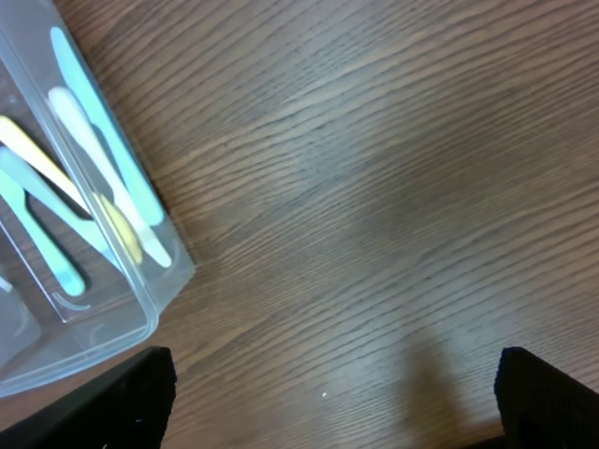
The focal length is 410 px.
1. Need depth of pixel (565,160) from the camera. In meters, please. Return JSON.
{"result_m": 0.303}
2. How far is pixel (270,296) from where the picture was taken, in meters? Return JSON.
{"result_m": 0.380}
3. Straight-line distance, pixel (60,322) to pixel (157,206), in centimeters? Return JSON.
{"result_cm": 17.4}
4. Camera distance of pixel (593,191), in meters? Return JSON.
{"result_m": 0.305}
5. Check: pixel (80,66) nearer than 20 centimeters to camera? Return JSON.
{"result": false}
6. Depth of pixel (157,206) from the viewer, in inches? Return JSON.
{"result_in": 14.4}
